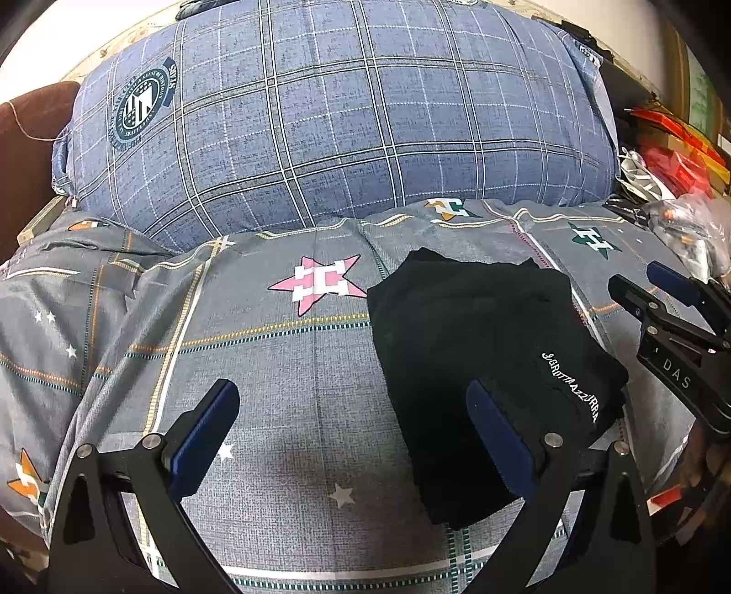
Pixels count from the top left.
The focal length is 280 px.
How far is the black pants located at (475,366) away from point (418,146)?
36.1 centimetres.
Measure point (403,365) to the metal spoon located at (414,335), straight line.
This photo doesn't show any metal spoon.
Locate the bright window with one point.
I don't see any bright window in this image.
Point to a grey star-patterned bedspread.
(274,366)
